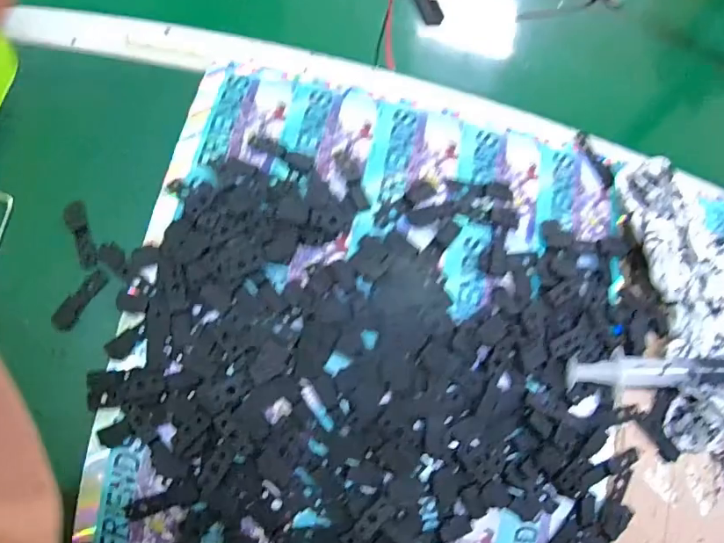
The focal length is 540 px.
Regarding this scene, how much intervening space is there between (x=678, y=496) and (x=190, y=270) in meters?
0.397

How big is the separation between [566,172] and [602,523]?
0.895 ft

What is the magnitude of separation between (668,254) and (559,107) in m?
0.694

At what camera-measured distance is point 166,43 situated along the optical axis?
40.6 cm

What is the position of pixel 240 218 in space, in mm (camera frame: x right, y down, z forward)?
(-83, -36, 360)

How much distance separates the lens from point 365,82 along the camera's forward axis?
41.6cm

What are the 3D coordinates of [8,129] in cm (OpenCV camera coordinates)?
(-29.7, -11.6, 37.2)

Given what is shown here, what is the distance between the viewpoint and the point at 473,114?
1.371 feet

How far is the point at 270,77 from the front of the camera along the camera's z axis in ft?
1.336

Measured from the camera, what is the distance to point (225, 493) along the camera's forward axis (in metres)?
0.310

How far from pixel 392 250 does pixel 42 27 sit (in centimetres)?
38.2

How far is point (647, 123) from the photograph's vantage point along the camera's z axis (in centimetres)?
91.0

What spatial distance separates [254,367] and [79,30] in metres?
0.337

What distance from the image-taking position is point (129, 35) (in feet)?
1.326

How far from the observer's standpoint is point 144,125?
0.380 m

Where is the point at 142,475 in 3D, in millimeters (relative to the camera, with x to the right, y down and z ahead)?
(-141, 133, 311)

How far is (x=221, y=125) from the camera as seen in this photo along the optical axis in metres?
0.389
